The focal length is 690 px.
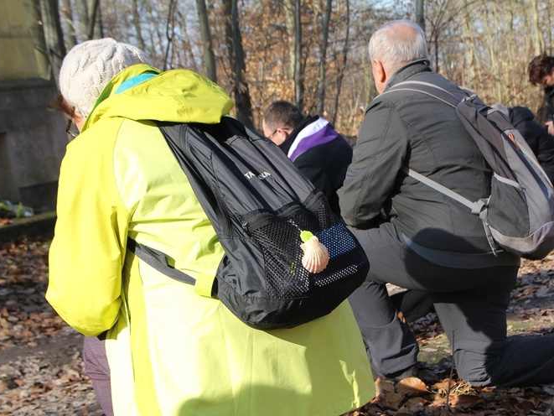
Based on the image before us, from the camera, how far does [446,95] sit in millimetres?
3612

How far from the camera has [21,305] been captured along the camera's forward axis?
24.1 feet

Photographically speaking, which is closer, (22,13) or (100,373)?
(100,373)

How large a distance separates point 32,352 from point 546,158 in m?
7.17

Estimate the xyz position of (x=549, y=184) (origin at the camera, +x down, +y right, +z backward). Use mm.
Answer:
(-116, 1375, -3486)

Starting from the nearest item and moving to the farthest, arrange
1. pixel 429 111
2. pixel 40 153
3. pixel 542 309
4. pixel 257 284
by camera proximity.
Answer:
pixel 257 284
pixel 429 111
pixel 542 309
pixel 40 153

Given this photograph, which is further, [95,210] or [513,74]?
[513,74]

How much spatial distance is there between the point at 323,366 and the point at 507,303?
74.3 inches

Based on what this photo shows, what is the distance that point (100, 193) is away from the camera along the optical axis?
229cm

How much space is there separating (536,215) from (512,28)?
21364mm

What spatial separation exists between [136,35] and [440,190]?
2422 centimetres

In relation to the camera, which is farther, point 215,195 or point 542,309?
point 542,309

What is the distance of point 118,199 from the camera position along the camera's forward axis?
228 cm

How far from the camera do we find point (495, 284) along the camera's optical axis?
3799 mm

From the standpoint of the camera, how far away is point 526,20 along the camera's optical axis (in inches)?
893

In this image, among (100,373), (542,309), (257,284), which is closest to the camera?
(257,284)

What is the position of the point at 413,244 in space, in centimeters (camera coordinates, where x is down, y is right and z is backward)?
(20, 74, -373)

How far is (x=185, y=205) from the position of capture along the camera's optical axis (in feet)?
7.51

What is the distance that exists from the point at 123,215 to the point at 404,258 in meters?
1.93

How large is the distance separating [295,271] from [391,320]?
7.05 ft

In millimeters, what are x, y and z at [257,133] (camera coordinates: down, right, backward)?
(-281, -73, -2595)

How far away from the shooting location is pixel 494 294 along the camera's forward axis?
3.87m

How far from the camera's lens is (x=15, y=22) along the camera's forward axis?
10.2 m
